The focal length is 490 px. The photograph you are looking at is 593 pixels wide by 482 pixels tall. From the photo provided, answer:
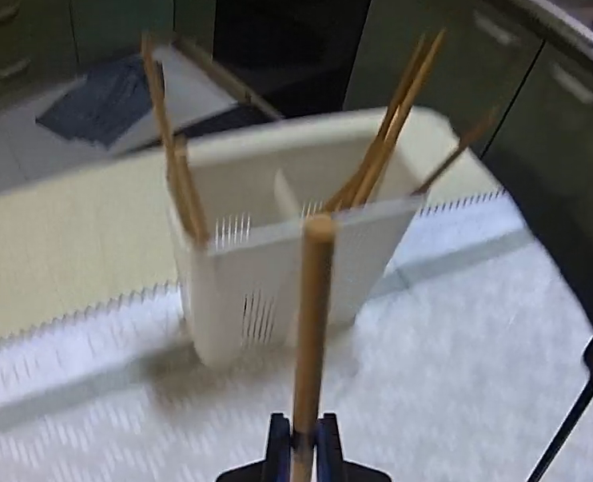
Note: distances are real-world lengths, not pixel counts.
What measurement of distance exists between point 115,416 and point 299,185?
0.689 feet

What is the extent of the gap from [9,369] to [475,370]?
15.15 inches

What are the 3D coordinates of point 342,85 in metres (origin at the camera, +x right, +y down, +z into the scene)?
(0.119, -0.414, 1.252)

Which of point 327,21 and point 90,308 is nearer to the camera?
point 90,308

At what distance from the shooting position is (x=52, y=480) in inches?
11.31

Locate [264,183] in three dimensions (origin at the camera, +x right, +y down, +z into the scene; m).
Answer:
(-0.020, -0.035, 0.297)

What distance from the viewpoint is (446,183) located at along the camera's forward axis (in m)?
0.521

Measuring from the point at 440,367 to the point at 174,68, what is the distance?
1.717 m

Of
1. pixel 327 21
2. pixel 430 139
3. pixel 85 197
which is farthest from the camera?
pixel 327 21

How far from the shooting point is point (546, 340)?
16.37 inches

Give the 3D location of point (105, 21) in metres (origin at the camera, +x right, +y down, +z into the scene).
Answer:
(-0.677, -0.807, 1.554)

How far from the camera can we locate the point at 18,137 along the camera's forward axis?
147.5 centimetres

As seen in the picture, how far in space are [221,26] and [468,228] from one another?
1.348 meters

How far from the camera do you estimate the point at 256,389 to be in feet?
1.160

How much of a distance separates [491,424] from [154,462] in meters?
0.266

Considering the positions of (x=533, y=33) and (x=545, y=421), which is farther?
(x=533, y=33)

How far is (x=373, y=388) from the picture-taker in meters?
0.366

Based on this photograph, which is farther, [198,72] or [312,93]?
[198,72]

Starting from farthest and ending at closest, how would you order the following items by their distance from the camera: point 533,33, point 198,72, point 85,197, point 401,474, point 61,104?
point 198,72, point 61,104, point 533,33, point 85,197, point 401,474

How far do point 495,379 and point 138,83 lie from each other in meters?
1.665

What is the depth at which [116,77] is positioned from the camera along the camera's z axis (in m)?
1.701

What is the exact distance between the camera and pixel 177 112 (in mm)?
1627

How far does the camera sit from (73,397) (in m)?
0.327
